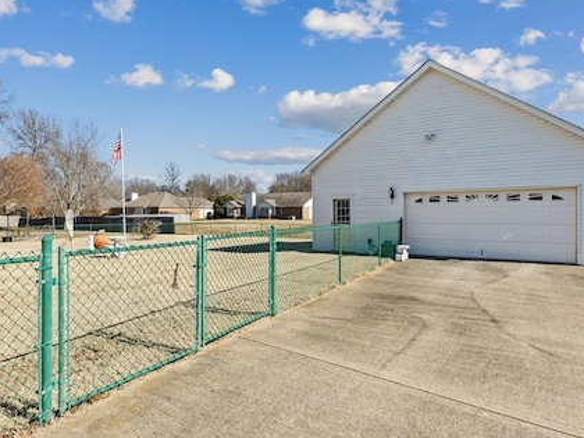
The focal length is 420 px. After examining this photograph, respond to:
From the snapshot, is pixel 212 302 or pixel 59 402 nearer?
pixel 59 402

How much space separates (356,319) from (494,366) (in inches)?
90.4

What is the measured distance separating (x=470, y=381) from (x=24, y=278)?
11052 millimetres

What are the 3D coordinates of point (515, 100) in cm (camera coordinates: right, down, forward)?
(679, -358, 1283)

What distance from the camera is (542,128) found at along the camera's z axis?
41.2ft

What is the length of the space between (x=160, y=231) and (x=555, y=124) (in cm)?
3064

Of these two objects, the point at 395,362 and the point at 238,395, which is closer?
the point at 238,395

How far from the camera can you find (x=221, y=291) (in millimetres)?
8663

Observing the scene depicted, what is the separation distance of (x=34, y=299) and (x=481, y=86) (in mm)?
13478

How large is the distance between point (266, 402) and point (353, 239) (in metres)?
12.4

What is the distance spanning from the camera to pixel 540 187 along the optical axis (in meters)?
12.6

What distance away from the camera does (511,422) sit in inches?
135

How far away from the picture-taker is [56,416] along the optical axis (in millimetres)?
3428

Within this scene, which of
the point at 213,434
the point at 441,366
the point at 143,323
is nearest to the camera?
the point at 213,434

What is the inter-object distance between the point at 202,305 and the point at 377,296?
14.0 ft

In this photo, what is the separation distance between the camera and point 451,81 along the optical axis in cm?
1398

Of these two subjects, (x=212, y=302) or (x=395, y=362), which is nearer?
(x=395, y=362)

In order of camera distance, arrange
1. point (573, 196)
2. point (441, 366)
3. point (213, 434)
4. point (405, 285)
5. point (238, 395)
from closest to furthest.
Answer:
point (213, 434), point (238, 395), point (441, 366), point (405, 285), point (573, 196)

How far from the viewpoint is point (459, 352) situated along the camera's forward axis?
5.12m

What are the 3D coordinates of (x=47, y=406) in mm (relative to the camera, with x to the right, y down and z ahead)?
(-1918, 1479, 3325)

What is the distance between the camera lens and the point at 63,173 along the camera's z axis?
31900 millimetres

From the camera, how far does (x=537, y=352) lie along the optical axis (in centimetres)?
511

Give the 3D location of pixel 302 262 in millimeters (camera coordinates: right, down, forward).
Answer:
(330, 1393, 13494)
